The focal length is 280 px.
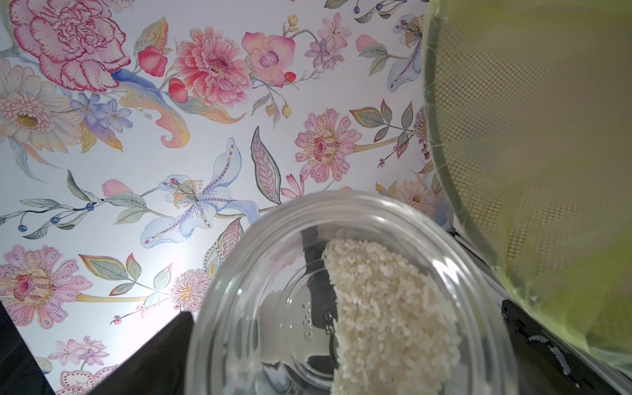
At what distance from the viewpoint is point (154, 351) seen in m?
0.08

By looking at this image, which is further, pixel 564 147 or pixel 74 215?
pixel 74 215

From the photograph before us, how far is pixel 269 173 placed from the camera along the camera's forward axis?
0.59 m

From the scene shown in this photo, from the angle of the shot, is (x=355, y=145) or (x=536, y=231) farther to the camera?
(x=355, y=145)

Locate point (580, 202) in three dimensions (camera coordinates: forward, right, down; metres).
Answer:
(0.188, 0.190, 0.003)

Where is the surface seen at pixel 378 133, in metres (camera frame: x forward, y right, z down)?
(0.611, 0.143, -0.137)

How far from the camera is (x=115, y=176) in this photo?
53.8cm

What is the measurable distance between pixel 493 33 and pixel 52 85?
633 mm

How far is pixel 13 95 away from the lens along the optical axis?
1.530 feet

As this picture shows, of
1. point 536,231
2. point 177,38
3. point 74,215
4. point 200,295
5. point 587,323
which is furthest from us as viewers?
point 200,295

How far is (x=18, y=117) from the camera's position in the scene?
478 millimetres

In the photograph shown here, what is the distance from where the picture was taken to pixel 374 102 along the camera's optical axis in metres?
0.58

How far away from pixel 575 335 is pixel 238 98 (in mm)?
540

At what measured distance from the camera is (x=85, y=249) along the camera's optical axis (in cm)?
57.4

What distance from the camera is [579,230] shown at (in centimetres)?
18.4

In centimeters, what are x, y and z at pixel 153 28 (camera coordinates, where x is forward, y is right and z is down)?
(46.7, -27.4, -26.8)

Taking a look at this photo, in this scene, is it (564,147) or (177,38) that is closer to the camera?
(564,147)

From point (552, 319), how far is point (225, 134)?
535 millimetres

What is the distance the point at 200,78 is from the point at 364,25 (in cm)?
32.8

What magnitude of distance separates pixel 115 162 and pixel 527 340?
786 mm

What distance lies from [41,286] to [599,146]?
2.810 ft

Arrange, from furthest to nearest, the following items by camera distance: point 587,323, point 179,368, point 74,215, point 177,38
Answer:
point 74,215 → point 177,38 → point 587,323 → point 179,368

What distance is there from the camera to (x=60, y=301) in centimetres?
60.0
